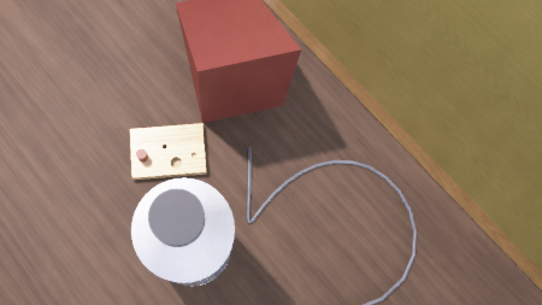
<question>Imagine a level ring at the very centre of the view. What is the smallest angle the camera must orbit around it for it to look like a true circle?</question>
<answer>14°</answer>
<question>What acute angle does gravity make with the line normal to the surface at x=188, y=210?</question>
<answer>0°</answer>
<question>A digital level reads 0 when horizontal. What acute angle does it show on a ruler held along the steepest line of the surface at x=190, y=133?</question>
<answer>0°</answer>
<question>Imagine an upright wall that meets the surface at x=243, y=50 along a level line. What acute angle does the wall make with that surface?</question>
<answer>43°</answer>
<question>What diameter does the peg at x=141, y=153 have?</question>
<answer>0.9 cm</answer>
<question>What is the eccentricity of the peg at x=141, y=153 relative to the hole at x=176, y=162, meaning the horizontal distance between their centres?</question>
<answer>2.9 cm</answer>
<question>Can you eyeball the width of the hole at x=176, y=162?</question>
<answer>1.0 cm</answer>
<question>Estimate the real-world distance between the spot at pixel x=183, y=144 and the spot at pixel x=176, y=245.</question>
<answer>21.8 cm</answer>
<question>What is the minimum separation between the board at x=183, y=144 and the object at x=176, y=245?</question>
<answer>2.9 cm</answer>
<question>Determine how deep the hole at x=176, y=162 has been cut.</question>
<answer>0.7 cm</answer>
